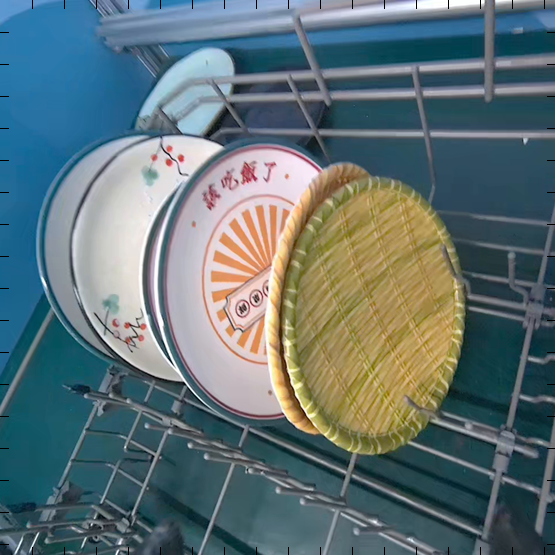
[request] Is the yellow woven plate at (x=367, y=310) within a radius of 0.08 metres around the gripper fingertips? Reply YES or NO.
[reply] NO.
